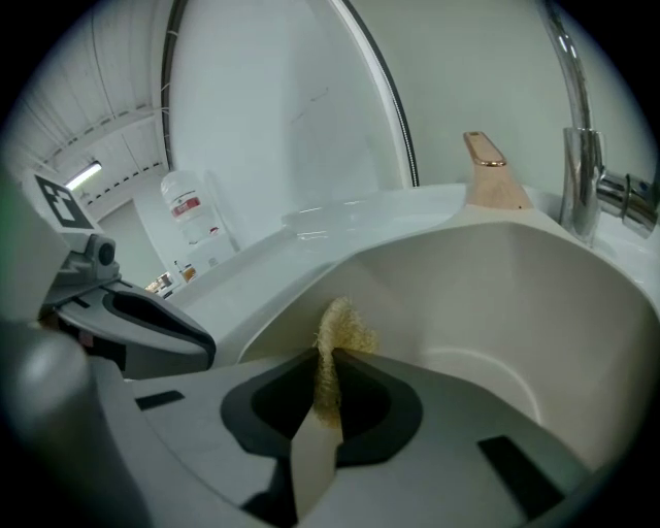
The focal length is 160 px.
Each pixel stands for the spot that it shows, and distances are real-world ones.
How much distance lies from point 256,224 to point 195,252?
565 millimetres

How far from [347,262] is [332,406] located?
112 millimetres

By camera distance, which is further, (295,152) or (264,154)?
(264,154)

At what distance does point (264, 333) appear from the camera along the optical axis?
0.375 feet

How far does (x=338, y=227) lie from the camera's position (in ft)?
0.924

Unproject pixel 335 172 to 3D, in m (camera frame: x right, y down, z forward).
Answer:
(0.015, -0.176, 0.260)

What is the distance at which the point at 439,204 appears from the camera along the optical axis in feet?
0.542

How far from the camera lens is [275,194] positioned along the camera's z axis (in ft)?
1.311

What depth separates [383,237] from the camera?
0.197 meters

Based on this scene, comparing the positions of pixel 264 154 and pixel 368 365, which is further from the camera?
pixel 264 154

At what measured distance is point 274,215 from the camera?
45.8 centimetres

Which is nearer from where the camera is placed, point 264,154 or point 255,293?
point 255,293

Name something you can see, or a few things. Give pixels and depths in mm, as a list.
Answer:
- red-labelled bottle (192, 211): 721 mm
- yellow scrubber (339, 325): 120 mm

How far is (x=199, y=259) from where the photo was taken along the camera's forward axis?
0.795 m

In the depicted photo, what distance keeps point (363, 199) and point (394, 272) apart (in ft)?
0.559

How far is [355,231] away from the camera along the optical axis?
9.86 inches

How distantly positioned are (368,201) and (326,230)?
101 mm

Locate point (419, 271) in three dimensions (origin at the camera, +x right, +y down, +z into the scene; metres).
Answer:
(0.071, 0.002, 0.111)
